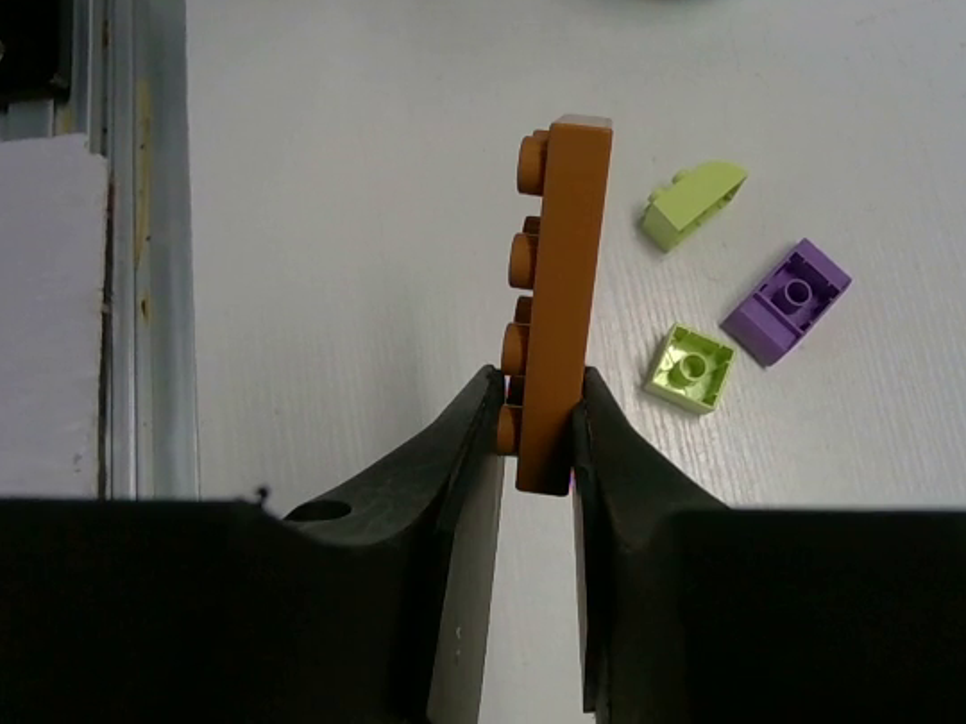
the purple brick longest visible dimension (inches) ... 2.3
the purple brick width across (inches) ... 1.3
